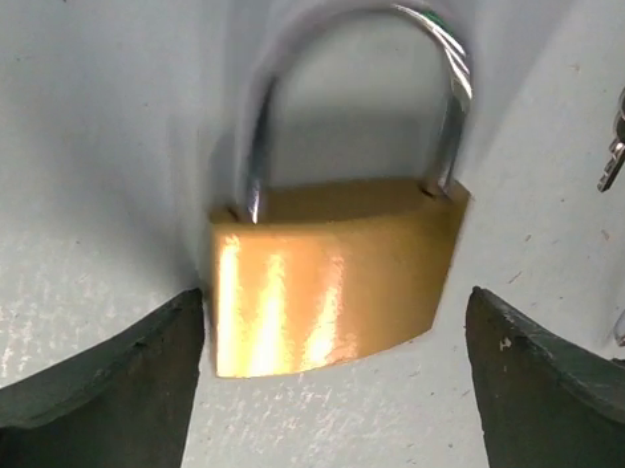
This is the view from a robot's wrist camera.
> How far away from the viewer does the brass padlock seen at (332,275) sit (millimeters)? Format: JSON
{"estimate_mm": 137}
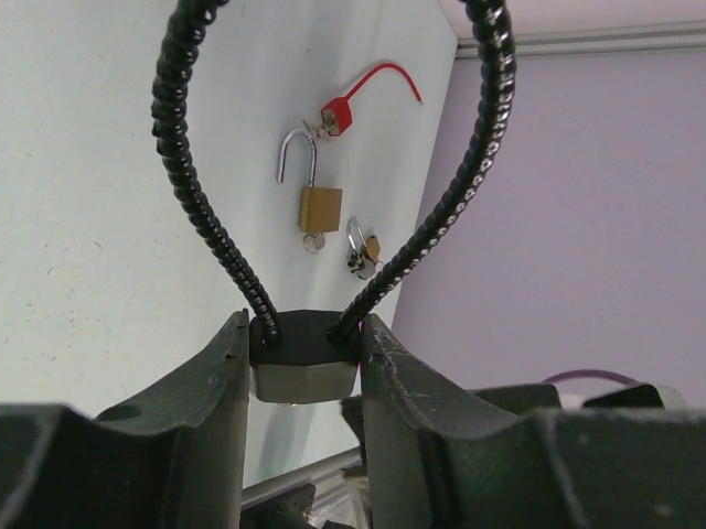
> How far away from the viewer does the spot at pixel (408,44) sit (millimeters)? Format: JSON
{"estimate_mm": 668}
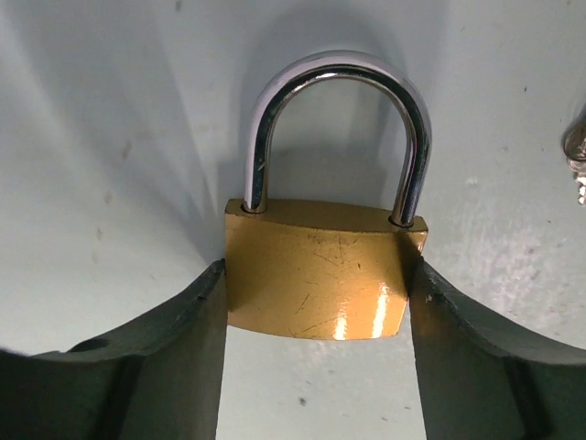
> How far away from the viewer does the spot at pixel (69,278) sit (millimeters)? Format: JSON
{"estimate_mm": 151}
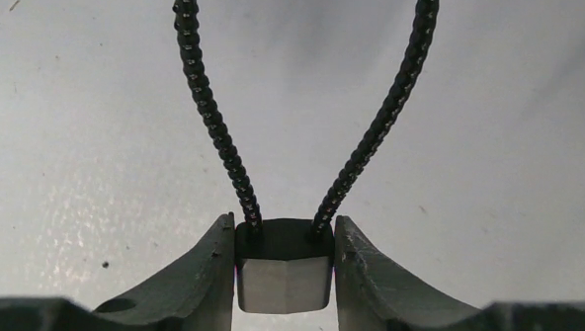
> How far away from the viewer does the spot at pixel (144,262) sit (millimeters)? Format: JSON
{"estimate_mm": 227}
